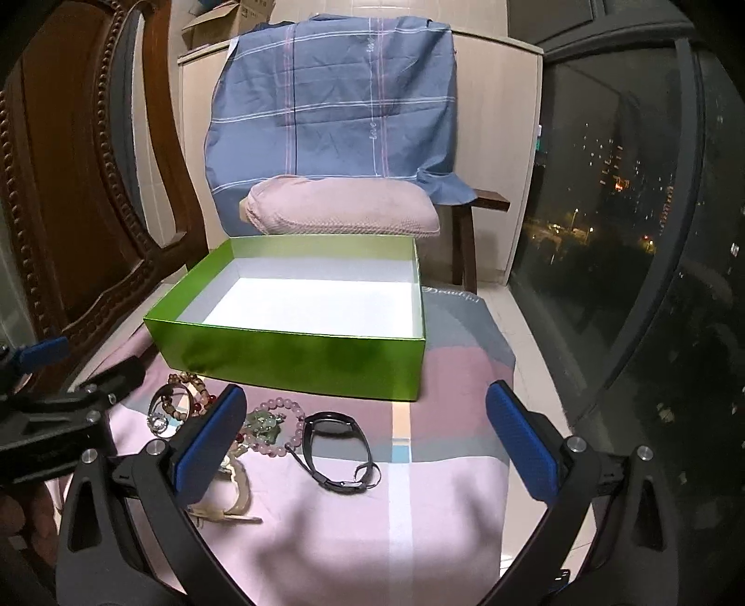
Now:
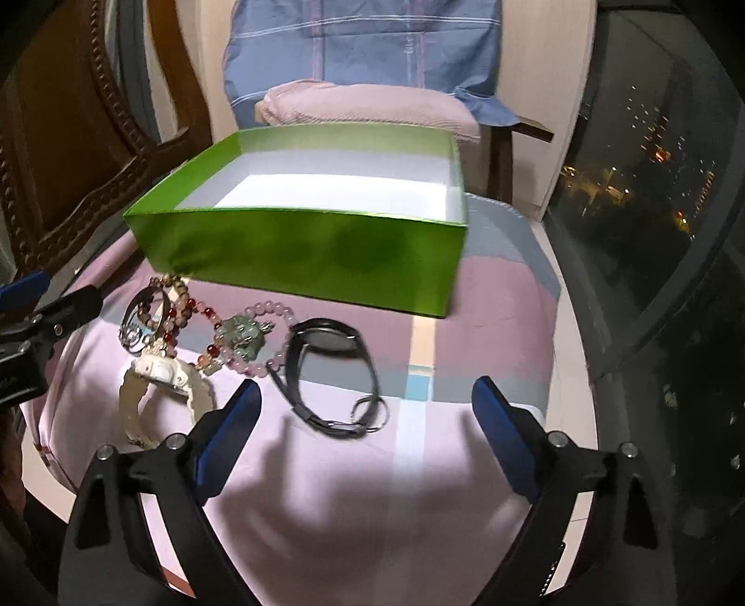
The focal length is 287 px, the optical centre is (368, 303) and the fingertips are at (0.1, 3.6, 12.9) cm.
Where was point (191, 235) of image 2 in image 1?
[201, 338]
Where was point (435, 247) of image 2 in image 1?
[403, 355]
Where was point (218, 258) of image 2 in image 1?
[227, 360]
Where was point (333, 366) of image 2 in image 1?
[335, 443]
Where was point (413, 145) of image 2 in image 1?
[381, 251]
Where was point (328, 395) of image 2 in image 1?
[335, 465]
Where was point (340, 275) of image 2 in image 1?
[331, 377]
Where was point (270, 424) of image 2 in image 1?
[294, 490]
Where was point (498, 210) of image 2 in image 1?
[457, 300]
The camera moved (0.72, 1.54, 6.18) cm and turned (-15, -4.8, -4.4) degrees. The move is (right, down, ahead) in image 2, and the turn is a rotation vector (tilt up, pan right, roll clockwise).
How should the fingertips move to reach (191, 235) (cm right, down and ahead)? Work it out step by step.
Match in image 1: (201, 338)
Lens distortion: too large to triangulate
Depth: about 17.7 cm
Right of the camera: about -13.0 cm
Down from the camera: about -5.0 cm
From the fingertips = (right, down, depth) - fingertips = (-13.0, -5.0, 17.7) - (0.1, 3.6, 12.9) = (-13.1, -8.6, 4.8) cm
Between the fingers? no
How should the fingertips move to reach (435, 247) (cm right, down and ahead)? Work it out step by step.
Match in image 1: (403, 355)
Lens distortion: small
Corrected for the turn = (403, 355) rotated by (15, 4.8, 4.4) degrees = (426, 283)
Parallax in y = 283 - 247 = 36 px
Pixels from centre = 283 - 303 = -20 px
Depth = (focal length * move down - pixels from centre * move ahead) / parallax = (287 * 1.54 - (-20) * 6.18) / 36 = (441.98 - (-123.6)) / 36 = 565.58 / 36 = 15.7 cm
Right of the camera = (x - centre x) * depth / focal length = (435 - 368) * 15.7 / 287 = 3.7 cm
Down from the camera = (y - centre y) * depth / focal length = (247 - 303) * 15.7 / 287 = -3.1 cm
From the fingertips = (right, down, depth) - fingertips = (3.7, -3.1, 15.7) - (0.1, 3.6, 12.9) = (3.6, -6.7, 2.8) cm
Between the fingers? no
